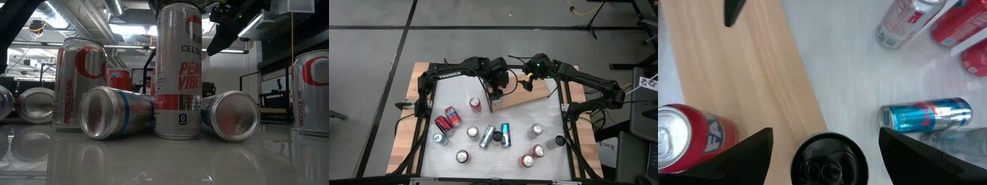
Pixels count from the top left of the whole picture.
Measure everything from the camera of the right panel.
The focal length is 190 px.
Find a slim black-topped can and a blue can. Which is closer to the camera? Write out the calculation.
Slim black-topped can: at (829, 167), depth ≈ 12.9 cm
Blue can: at (925, 114), depth ≈ 29.7 cm
Comparison: 12.9 < 29.7
Answer: slim black-topped can
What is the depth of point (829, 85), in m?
0.35
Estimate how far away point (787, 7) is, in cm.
37.9
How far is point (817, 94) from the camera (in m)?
0.35
